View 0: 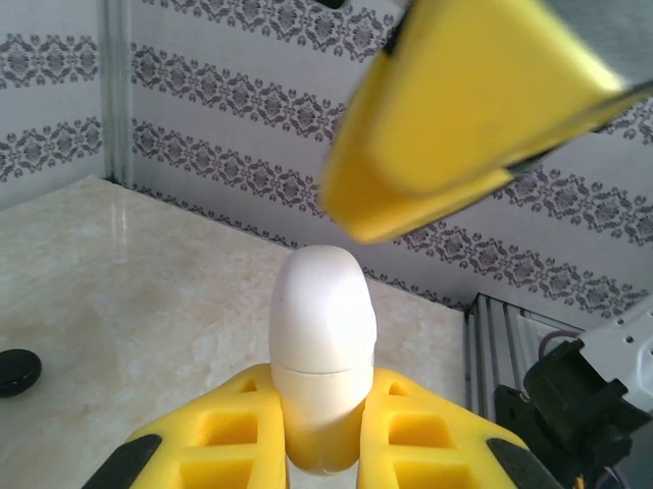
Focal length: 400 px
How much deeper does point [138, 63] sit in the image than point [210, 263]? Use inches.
3.7
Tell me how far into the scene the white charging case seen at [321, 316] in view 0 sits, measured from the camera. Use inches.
2.9
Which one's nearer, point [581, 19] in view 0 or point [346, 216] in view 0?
point [581, 19] in view 0
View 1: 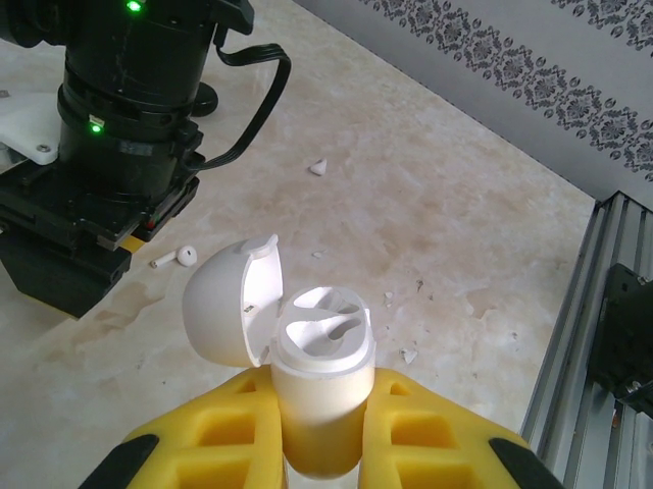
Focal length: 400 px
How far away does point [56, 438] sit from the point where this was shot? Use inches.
8.6
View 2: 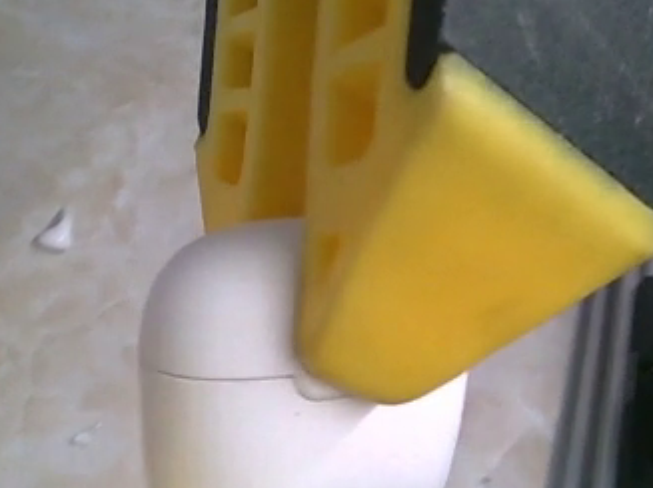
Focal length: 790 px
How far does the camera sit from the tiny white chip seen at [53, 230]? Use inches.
16.5
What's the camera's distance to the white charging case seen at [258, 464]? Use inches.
3.5
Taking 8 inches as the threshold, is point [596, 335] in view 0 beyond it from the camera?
yes
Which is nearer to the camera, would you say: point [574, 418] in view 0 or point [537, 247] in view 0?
point [574, 418] in view 0
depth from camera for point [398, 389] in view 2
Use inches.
3.5
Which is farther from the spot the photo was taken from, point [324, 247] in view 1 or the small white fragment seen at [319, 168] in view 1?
small white fragment seen at [319, 168] in view 1
